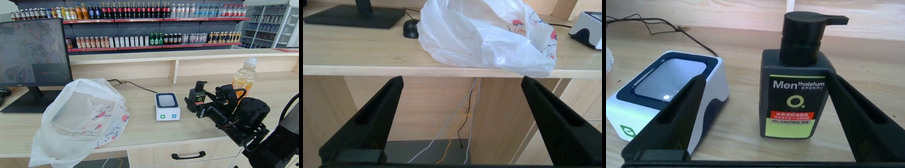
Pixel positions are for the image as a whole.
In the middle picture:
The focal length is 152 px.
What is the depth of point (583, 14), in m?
0.391
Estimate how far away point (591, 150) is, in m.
0.066
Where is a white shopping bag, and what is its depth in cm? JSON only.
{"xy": [480, 32], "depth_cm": 17.4}
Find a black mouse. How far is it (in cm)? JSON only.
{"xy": [410, 28], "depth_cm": 36.1}
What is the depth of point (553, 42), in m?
0.317
